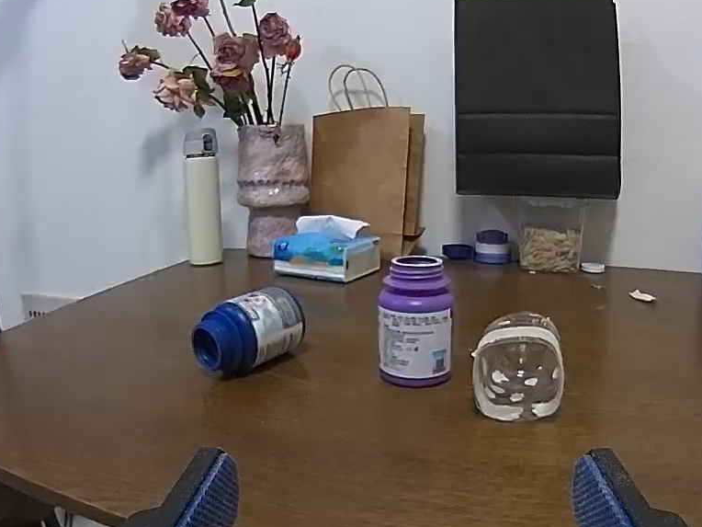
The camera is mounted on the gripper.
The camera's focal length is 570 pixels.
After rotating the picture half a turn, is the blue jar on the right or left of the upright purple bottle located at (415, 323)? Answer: right
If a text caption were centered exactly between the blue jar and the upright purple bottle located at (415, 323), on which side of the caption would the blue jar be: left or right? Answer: left
